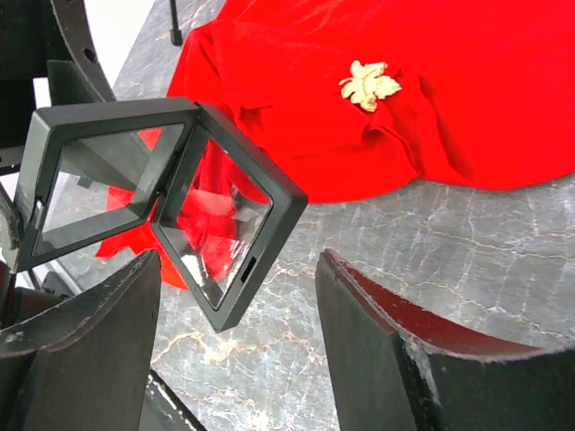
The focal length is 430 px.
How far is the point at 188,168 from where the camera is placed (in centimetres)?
16.7

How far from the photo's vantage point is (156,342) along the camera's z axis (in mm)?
386

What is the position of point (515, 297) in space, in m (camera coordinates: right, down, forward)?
(0.113, 0.041, 0.226)

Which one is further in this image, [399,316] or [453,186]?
[453,186]

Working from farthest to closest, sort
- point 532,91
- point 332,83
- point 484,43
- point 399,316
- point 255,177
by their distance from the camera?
point 332,83, point 484,43, point 532,91, point 255,177, point 399,316

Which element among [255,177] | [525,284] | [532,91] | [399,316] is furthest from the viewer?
[532,91]

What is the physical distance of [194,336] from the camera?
35.8 centimetres

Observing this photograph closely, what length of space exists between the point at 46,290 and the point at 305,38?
468 millimetres

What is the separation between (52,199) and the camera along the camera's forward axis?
141mm

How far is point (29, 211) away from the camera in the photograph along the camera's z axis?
0.446ft

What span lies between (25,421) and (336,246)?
0.844ft

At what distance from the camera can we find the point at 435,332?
0.08 meters

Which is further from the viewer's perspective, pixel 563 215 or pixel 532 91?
pixel 532 91

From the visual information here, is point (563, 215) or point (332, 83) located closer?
point (563, 215)

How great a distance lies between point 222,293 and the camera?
0.530 ft

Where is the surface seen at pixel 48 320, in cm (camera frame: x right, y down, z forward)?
(-4.8, 2.1, 8.2)

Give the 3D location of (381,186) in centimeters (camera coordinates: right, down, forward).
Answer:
(6.0, -1.9, 28.7)

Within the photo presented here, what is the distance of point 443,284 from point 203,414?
0.661 feet

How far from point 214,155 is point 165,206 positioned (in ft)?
0.12

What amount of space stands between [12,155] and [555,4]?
31.9 cm

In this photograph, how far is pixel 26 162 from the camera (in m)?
0.13

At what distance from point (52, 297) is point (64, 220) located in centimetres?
39.5

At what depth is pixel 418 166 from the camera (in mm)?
262
